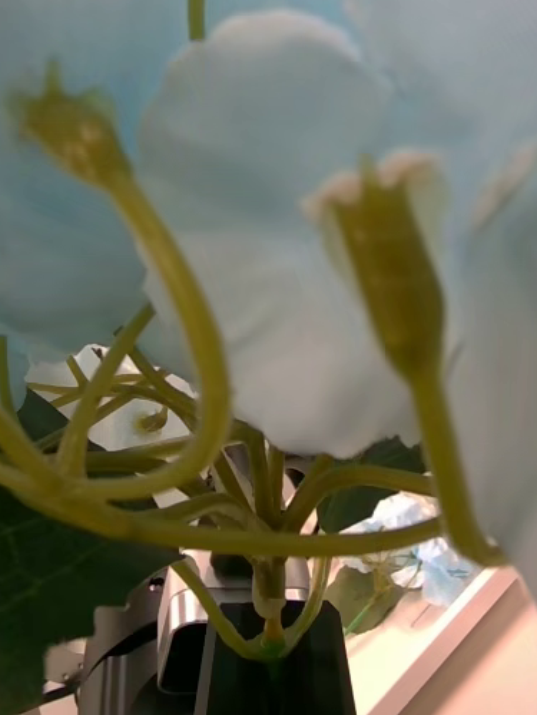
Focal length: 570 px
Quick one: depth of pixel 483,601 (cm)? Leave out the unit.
48.9
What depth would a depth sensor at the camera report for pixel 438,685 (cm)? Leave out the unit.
49.4
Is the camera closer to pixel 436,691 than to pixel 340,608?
Yes
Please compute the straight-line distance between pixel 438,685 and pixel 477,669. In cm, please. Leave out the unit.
4.0
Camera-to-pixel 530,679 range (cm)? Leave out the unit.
43.5
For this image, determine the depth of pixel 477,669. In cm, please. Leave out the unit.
47.5
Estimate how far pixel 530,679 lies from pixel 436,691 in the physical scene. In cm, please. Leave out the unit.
8.9
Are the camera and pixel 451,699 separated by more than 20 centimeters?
Yes
